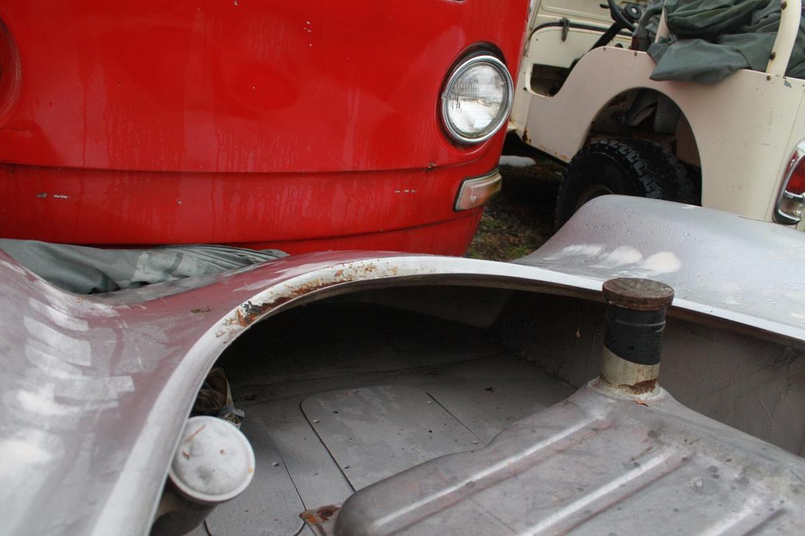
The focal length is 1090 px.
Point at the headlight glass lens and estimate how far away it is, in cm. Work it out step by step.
Position in the image: (476, 99)
Edge pixels: (462, 142), (492, 56)
Apparent size = √((492 − 462)² + (142 − 56)²) = 91 px
Real size ≈ 18.6 cm
Depth = focal length × real size / apparent size = 1090 × 18.6 / 91 = 222.8 cm
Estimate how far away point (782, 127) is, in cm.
288.3
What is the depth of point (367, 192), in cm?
217.0
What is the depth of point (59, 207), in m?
1.878
